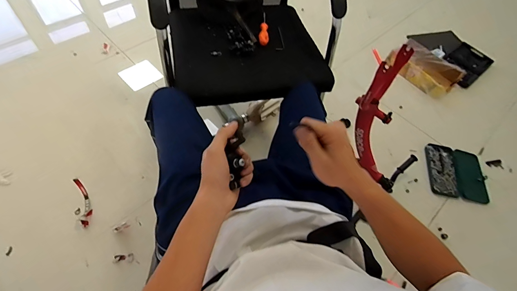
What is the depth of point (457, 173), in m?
1.26
